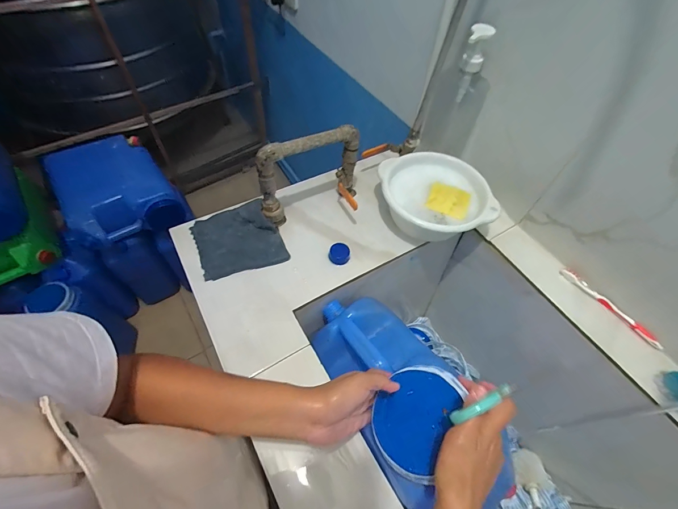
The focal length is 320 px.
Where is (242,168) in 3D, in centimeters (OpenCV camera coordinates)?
(-58.3, -51.8, 191.8)

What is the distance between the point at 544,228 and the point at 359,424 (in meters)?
0.52

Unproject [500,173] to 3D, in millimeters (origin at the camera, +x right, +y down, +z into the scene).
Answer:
(336, -169, 664)

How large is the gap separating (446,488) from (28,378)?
338mm

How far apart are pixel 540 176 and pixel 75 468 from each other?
2.370 feet

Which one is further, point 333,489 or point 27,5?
point 27,5

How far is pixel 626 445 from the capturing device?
0.64m

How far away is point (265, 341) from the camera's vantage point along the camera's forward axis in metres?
0.51

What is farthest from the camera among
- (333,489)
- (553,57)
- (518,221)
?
(518,221)

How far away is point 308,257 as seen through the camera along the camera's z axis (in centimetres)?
59.0

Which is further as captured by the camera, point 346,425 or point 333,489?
point 333,489

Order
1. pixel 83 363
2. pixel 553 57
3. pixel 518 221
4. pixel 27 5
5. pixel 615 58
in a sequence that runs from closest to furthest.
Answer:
pixel 83 363
pixel 615 58
pixel 553 57
pixel 518 221
pixel 27 5

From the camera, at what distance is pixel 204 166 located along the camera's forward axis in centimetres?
181.3

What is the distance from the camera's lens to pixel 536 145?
0.58 m

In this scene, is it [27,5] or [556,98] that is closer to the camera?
[556,98]

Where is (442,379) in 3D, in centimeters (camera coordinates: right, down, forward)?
(12.6, 15.2, 38.6)

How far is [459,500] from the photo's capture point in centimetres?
28.5

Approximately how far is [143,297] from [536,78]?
155.4 centimetres

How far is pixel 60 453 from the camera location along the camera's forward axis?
0.19 meters

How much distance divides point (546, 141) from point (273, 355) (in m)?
0.60

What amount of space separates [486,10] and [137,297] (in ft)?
5.04

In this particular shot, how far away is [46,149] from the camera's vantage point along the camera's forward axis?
4.043 feet

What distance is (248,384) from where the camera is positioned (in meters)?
0.34
